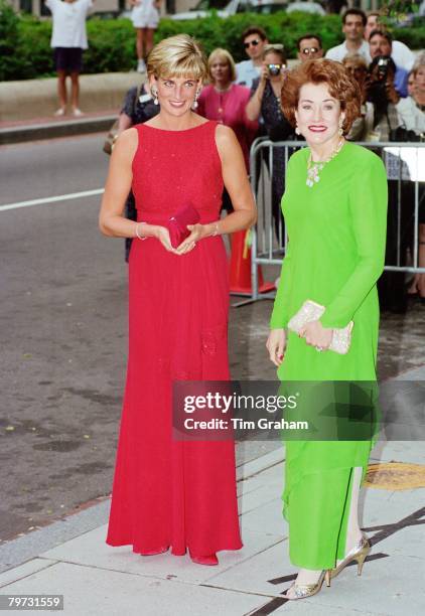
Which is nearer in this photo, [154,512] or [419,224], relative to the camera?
[154,512]

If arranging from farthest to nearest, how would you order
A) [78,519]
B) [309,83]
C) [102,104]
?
[102,104]
[78,519]
[309,83]

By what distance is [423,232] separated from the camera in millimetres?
10625

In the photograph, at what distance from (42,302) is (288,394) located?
6.04m

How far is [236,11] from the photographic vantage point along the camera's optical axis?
131 ft

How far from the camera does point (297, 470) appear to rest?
16.4 feet

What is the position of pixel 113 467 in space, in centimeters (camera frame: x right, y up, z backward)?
(-51, -82, -707)

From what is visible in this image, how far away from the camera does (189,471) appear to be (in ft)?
18.0

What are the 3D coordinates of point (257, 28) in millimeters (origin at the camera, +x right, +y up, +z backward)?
(453, 2826, -13969)

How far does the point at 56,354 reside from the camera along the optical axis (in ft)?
30.6

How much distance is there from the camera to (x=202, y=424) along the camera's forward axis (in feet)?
17.9

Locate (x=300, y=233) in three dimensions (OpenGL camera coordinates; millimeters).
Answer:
(314, 268, -4926)

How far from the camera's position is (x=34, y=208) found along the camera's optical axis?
1523cm

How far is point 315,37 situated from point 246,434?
7.05 m

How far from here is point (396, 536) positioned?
558 centimetres

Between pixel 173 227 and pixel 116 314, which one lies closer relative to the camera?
pixel 173 227

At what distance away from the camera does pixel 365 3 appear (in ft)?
190

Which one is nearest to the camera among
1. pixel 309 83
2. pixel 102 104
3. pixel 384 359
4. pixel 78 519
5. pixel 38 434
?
pixel 309 83

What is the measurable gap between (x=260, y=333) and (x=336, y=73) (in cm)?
516

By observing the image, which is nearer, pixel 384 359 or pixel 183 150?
pixel 183 150

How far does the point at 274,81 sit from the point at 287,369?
21.5ft

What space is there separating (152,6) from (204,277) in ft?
70.0

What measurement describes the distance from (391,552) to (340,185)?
1519 millimetres
